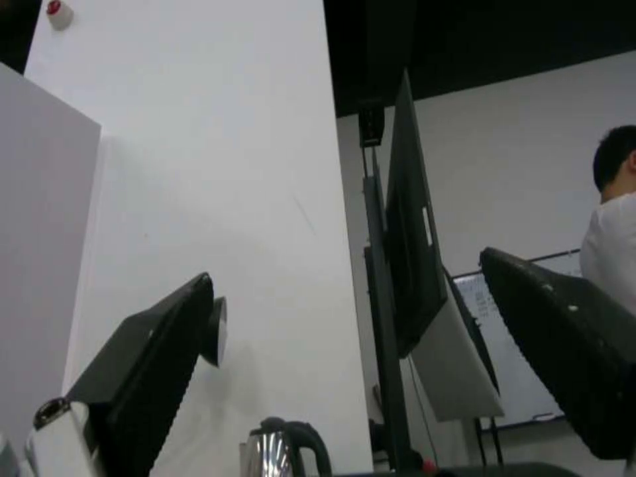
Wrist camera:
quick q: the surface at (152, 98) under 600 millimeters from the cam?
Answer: nope
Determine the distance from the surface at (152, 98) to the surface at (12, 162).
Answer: 432 millimeters
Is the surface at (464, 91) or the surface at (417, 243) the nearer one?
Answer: the surface at (417, 243)
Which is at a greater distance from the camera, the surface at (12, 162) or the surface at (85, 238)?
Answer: the surface at (85, 238)
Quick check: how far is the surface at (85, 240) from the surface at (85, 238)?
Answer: 6 millimeters
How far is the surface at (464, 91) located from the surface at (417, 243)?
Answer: 2910 millimeters
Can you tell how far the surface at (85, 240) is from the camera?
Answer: 1018 millimeters
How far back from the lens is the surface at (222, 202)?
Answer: 1006 millimeters
